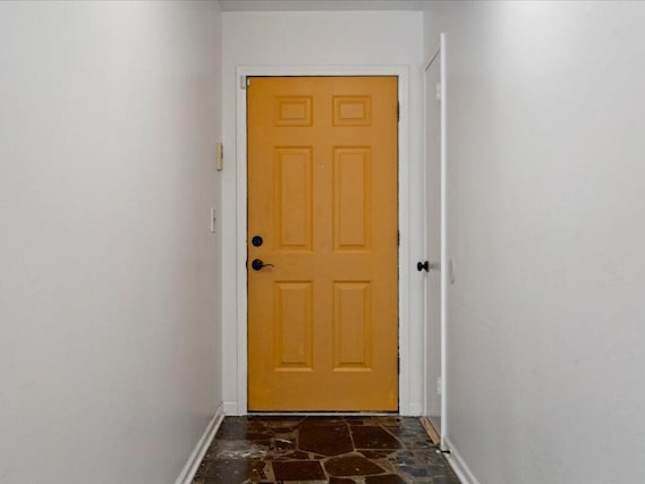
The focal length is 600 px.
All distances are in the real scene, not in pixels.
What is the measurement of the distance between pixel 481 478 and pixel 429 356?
107 cm

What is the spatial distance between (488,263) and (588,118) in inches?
37.8

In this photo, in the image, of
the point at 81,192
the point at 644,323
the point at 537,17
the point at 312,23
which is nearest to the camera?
the point at 644,323

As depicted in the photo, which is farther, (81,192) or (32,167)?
(81,192)

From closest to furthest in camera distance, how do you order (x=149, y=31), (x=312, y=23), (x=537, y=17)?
1. (x=537, y=17)
2. (x=149, y=31)
3. (x=312, y=23)

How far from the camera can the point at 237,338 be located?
12.2 feet

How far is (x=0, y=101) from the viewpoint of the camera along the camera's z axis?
3.68 ft

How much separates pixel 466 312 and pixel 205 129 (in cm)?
165

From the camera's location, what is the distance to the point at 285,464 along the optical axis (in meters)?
2.91

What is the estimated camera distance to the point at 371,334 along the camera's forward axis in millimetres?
3732

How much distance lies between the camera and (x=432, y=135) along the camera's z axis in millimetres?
3374

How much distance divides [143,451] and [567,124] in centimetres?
171

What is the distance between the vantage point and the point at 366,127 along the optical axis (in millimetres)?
3732

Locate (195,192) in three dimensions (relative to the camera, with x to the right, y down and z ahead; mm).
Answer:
(-630, -248, 2960)

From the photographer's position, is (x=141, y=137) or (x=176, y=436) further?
(x=176, y=436)

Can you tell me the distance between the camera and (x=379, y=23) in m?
3.72

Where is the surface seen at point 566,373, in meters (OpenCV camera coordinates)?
(0.65, 0.35, 1.61)

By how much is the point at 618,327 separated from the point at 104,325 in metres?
1.32

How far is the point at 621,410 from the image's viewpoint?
1318mm

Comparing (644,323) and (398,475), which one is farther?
(398,475)

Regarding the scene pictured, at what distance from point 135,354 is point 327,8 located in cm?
257

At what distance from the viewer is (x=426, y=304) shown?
3540 millimetres

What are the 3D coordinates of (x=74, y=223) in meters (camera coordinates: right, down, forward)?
(-0.61, -0.04, 1.46)
